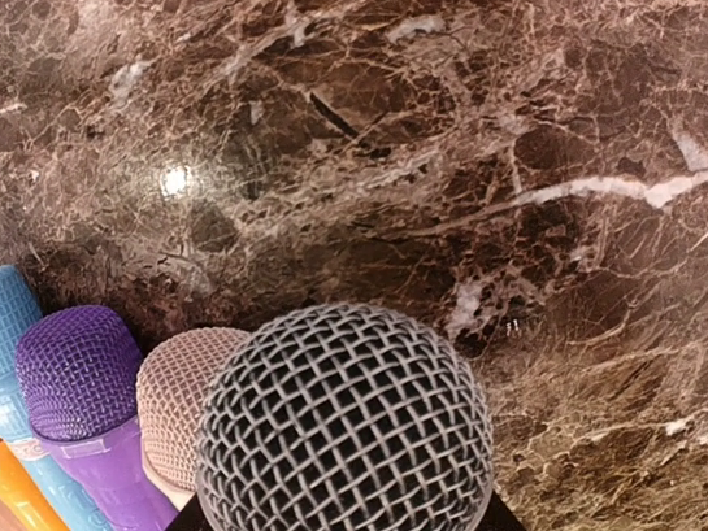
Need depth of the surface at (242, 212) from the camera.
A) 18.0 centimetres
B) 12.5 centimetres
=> B)
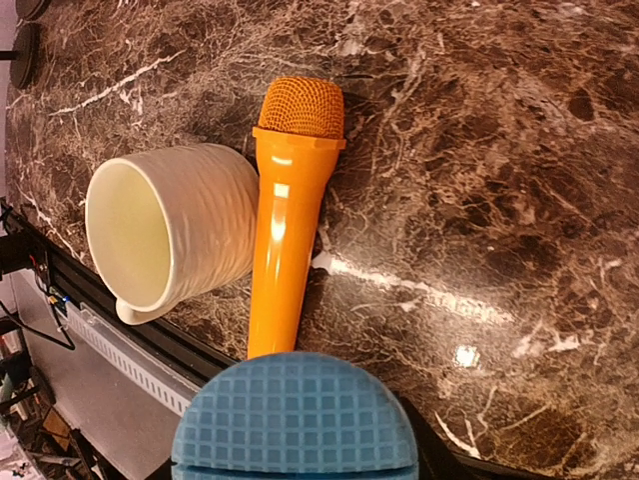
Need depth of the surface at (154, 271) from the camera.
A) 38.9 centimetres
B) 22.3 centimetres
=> B)
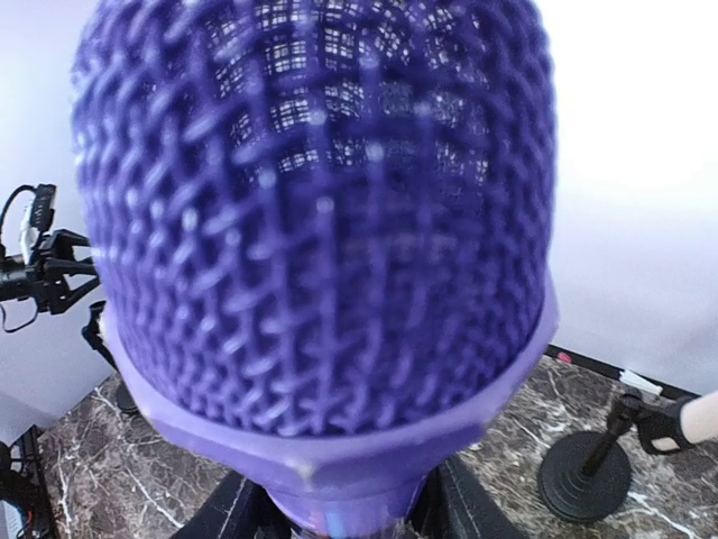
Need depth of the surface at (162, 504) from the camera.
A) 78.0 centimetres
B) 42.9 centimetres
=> B)
